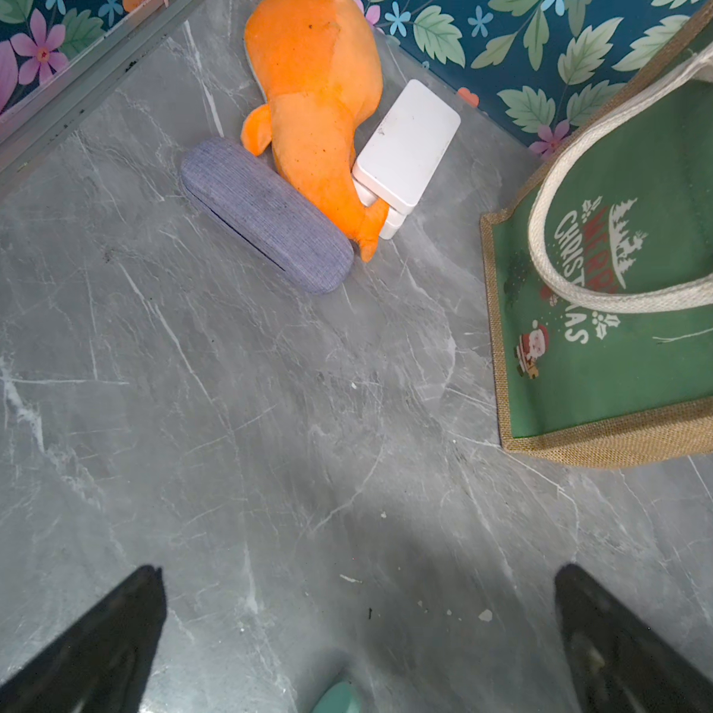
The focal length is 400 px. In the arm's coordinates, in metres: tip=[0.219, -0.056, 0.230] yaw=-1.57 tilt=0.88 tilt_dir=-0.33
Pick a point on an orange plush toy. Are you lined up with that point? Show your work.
Orange plush toy: pixel (311, 50)
Where the gripper would land if lowered vertically: (255, 537)
Gap right in the picture ≈ 0.003 m
Gap up in the picture ≈ 0.351 m
Picture right, in the arm's axes = (cos(yaw), sin(yaw)) = (cos(-1.57), sin(-1.57)) = (0.001, -1.000)
Picture up, in the arm's axes = (-sin(yaw), cos(yaw)) = (1.000, 0.001)
Move = gap right × picture right + gap up × picture up = 0.003 × (0.001, -1.000) + 0.351 × (1.000, 0.001) = (0.351, -0.003) m
New position = tip + move = (0.219, -0.056) + (0.351, -0.003) = (0.570, -0.059) m
Distance to move = √(0.351² + (-0.003)²) = 0.351 m
Lined up (within 0.02 m)? 0.351 ≥ 0.02, so no
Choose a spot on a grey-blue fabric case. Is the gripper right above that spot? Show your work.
Grey-blue fabric case: pixel (232, 186)
Where the gripper would land if lowered vertically: (255, 537)
Gap right in the picture ≈ -0.045 m
Gap up in the picture ≈ 0.247 m
Picture right, in the arm's axes = (cos(yaw), sin(yaw)) = (cos(-1.57), sin(-1.57)) = (0.001, -1.000)
Picture up, in the arm's axes = (-sin(yaw), cos(yaw)) = (1.000, 0.001)
Move = gap right × picture right + gap up × picture up = -0.045 × (0.001, -1.000) + 0.247 × (1.000, 0.001) = (0.247, 0.045) m
New position = tip + move = (0.219, -0.056) + (0.247, 0.045) = (0.466, -0.011) m
Distance to move = √(0.247² + 0.045²) = 0.251 m
Lined up (within 0.02 m)? 0.251 ≥ 0.02, so no
